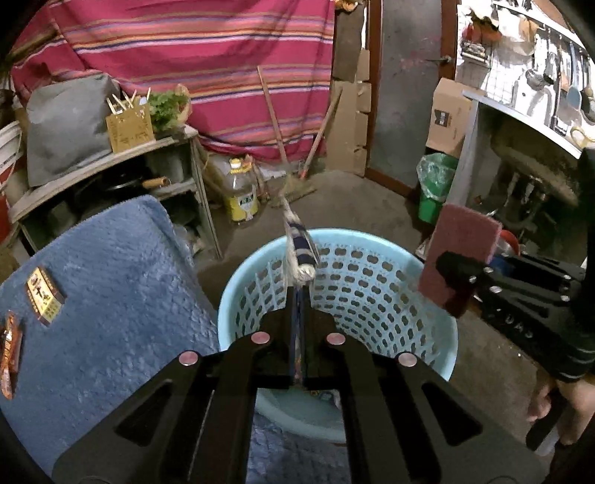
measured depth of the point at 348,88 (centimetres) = 133.5
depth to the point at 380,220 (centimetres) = 123.6
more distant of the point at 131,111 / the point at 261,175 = point at 261,175
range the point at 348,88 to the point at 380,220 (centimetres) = 95.3
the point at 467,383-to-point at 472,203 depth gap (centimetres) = 39.0
